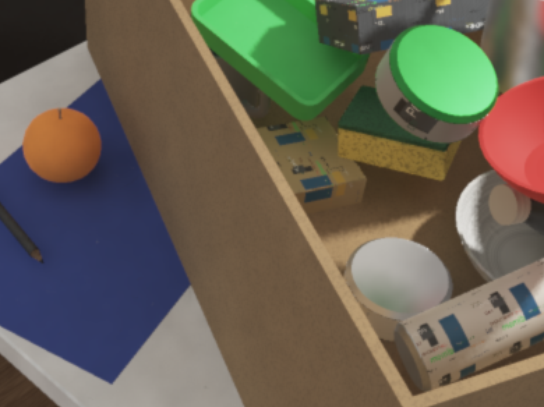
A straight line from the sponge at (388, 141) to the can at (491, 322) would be 201 millimeters long.
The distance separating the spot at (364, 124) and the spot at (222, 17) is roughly 172 millimeters.
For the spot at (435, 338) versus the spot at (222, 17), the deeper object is the spot at (222, 17).
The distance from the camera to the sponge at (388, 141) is 760 millimeters.
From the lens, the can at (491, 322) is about 622 millimeters away.
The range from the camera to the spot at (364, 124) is 767 millimeters.
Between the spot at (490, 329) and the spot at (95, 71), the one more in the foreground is the spot at (490, 329).
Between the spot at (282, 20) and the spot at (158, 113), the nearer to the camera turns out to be the spot at (158, 113).
